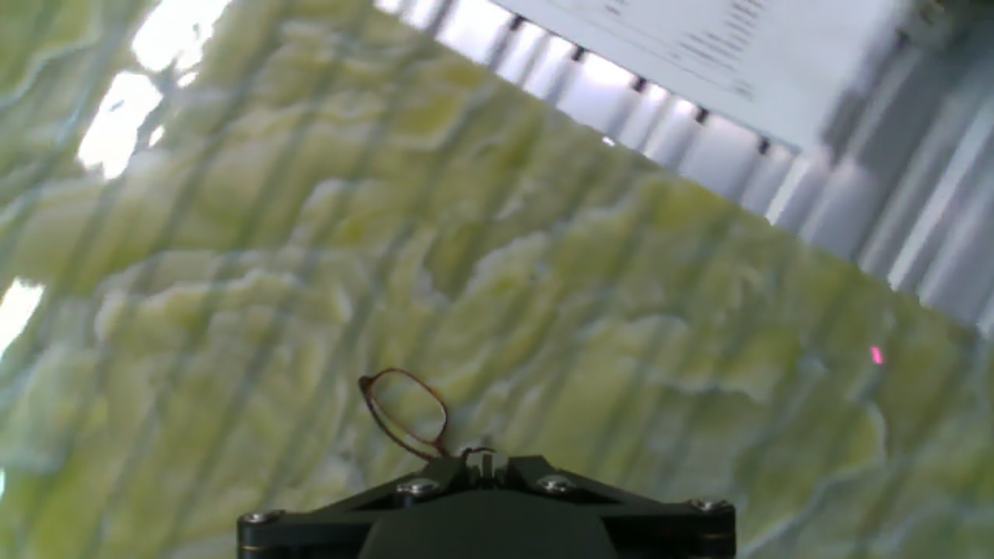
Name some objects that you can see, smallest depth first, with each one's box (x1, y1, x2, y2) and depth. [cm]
1. white paper sheet: [497, 0, 899, 149], 39.9 cm
2. corrugated metal panel: [440, 0, 994, 335], 40.1 cm

